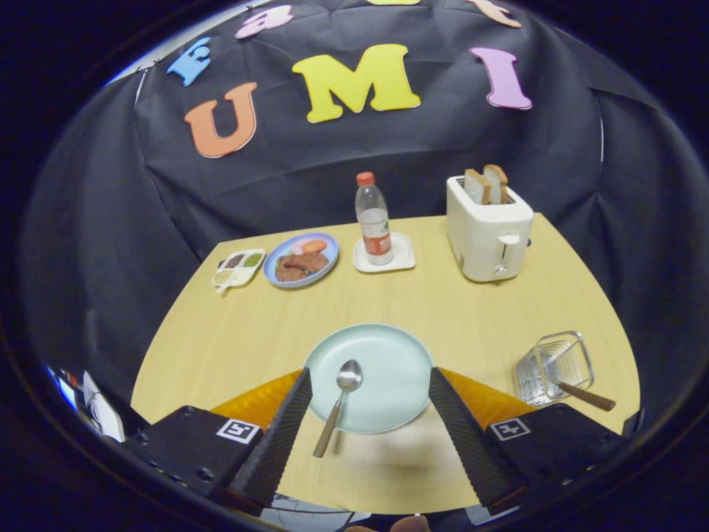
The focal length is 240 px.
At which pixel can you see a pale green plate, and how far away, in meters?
(391, 354), 0.353 meters

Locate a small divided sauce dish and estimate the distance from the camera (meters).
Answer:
[238, 268], 0.630 meters

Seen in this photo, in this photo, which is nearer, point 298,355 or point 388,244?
point 298,355

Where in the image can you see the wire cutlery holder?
[555, 365]

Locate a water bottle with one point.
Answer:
(372, 219)

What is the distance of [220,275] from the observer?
0.622 m

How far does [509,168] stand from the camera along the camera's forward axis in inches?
23.65

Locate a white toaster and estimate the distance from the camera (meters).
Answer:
[487, 233], 0.350 meters

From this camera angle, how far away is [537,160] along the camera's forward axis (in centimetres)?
54.7

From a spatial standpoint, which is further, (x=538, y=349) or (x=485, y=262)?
(x=485, y=262)

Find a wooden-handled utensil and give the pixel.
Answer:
[583, 395]

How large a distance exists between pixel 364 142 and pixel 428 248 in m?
0.417

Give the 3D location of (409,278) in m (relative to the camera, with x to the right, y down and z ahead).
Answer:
(0.117, 0.031, 0.498)

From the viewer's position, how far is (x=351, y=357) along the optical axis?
36.2 cm

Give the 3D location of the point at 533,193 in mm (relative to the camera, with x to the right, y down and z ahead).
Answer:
(636, -305, 636)

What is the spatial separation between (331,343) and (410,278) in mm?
231

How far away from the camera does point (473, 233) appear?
37.3cm

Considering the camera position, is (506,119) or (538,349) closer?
(538,349)

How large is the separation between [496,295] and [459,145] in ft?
1.729

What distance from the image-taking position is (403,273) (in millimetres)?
513

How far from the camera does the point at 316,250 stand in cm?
61.9

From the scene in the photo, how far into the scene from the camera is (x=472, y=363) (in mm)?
307

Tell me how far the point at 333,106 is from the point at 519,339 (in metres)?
0.812
